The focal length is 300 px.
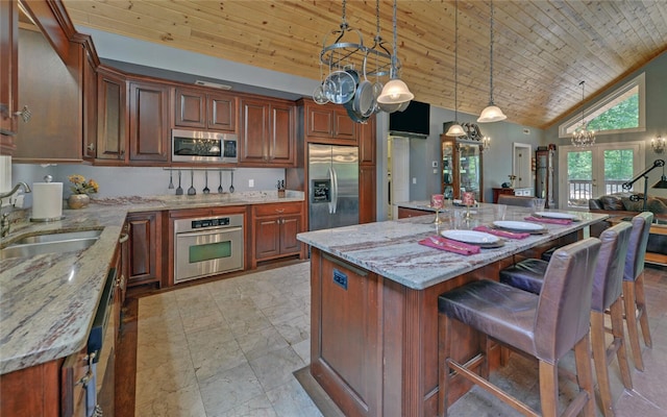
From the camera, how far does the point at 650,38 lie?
616 cm

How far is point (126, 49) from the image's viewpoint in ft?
10.8

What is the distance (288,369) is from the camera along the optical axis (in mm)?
1963

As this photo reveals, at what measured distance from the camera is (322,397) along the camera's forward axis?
5.55ft

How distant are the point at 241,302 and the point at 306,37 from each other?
3346 mm

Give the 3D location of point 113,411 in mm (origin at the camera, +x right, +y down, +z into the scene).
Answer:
(-1102, 1013, 1486)

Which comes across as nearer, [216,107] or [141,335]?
[141,335]

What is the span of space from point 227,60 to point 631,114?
9.87 metres

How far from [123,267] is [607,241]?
3.33m

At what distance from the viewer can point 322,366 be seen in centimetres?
173

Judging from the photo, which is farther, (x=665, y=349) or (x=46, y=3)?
(x=665, y=349)

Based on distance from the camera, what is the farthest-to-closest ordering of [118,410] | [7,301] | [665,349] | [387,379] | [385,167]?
[385,167] → [665,349] → [118,410] → [387,379] → [7,301]

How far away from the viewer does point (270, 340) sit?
7.56 feet

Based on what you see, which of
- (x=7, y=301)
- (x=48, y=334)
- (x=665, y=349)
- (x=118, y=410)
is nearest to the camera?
(x=48, y=334)

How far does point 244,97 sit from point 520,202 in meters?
3.71

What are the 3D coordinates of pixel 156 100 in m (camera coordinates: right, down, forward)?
(-2.00, -1.22, 3.37)

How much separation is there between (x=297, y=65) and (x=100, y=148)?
2.70 metres

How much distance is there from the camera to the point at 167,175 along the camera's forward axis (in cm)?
380

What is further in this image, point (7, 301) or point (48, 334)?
point (7, 301)

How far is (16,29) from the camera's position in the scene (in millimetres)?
1212

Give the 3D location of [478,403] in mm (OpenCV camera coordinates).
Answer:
(798, 1072, 1631)

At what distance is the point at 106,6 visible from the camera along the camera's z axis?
115 inches

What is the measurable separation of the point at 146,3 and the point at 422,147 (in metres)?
5.21
